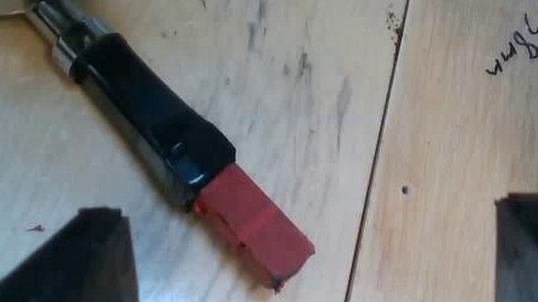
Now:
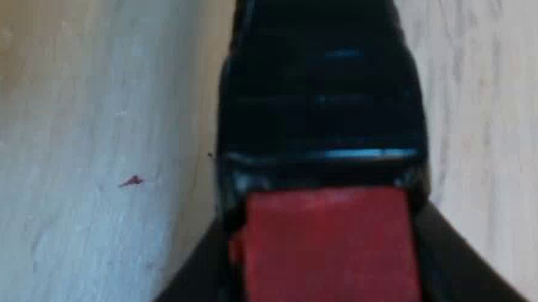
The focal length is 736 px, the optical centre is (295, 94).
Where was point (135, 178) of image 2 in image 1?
[39, 227]
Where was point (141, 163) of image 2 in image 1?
[46, 217]
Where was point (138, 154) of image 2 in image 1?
[46, 210]
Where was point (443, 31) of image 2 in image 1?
[291, 162]
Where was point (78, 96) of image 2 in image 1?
[14, 161]
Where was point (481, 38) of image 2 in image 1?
[317, 173]
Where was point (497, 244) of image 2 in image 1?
out of view
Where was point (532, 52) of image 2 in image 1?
[352, 191]
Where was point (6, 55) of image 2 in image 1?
out of view
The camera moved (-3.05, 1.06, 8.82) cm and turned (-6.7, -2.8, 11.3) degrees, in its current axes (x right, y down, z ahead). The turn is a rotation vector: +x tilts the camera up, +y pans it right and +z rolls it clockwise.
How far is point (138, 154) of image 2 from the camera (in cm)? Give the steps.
In image 1: (46, 210)
Lens distortion: small
Without the rotation = (46, 210) rotated by (6.7, 2.8, -11.3) degrees = (107, 164)
Disparity in x = 107 - 138 = -31 px
Pixels from centre = 107 - 295 = -188 px
Depth = (focal length * move right - pixels from centre * move ahead) / disparity = (736 * (-3.05) - (-188) * 8.82) / (-31) = (-2244.8 - (-1658.16)) / (-31) = -586.64 / (-31) = 18.9 cm
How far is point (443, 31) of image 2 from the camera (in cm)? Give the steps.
In image 1: (291, 162)
Lens distortion: small
Without the rotation = (291, 162) rotated by (6.7, 2.8, -11.3) degrees = (332, 72)
Disparity in x = 332 - 443 = -111 px
Pixels from centre = 332 - 295 = 37 px
Depth = (focal length * move right - pixels from centre * move ahead) / disparity = (736 * (-3.05) - 37 * 8.82) / (-111) = (-2244.8 - 326.34) / (-111) = -2571.14 / (-111) = 23.2 cm
